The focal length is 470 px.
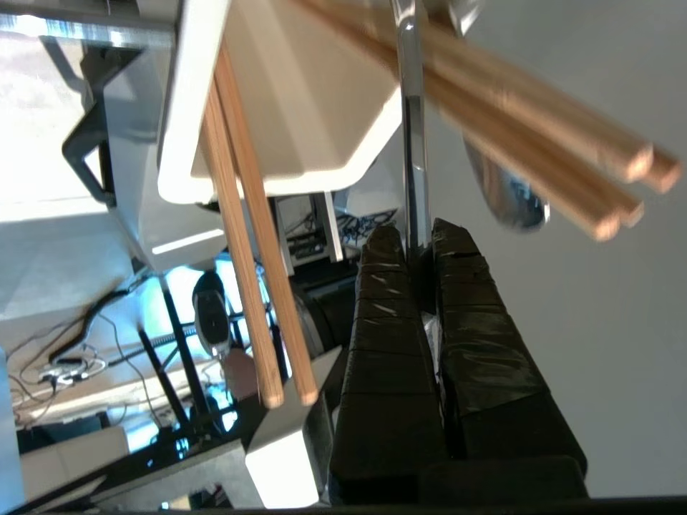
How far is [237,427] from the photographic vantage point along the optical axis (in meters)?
0.400

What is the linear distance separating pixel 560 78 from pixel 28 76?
0.751 m

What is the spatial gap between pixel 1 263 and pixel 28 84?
525 millimetres

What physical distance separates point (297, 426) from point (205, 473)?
0.083 meters

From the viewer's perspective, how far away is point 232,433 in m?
0.395

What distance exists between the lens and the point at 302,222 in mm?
848

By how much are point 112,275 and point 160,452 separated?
101.1 centimetres

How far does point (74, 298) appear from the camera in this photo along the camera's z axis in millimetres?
1319

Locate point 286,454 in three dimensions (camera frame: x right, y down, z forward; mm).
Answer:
(-50, 173, 407)

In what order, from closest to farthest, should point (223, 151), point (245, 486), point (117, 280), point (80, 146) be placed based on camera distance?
point (223, 151) < point (245, 486) < point (80, 146) < point (117, 280)

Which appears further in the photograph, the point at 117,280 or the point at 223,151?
the point at 117,280

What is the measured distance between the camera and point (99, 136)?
0.587 m

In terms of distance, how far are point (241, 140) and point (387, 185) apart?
757 millimetres

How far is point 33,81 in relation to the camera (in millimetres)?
736

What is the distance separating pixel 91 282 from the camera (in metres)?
1.279

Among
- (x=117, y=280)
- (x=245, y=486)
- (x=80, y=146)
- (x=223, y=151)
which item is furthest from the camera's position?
(x=117, y=280)

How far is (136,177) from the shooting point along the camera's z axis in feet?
2.134

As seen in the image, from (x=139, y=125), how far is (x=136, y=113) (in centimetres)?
1.9

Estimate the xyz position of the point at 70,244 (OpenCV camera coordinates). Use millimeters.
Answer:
(-628, -30, 1112)

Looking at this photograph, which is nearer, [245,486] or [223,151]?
[223,151]

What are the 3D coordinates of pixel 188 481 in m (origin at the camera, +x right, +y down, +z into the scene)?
(-0.127, 0.185, 0.387)

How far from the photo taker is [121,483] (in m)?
0.371
